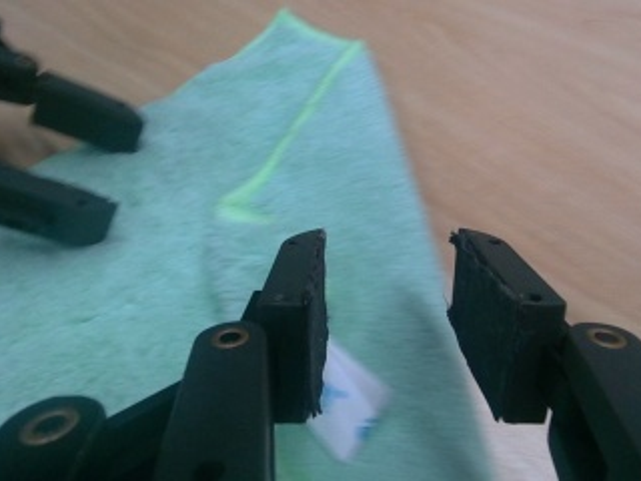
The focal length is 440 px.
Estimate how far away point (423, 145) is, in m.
0.188
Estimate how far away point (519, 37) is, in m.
0.227
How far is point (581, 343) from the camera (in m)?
0.066
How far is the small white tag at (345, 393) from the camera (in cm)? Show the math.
Real span ~ 2.2 cm
Endpoints: (313, 432), (366, 369)
Apparent span = sqrt((366 - 313)**2 + (432 - 369)**2) = 82 px
Distance = focal length * real span / apparent span = 440 * 2.2 / 82 = 11.8 cm
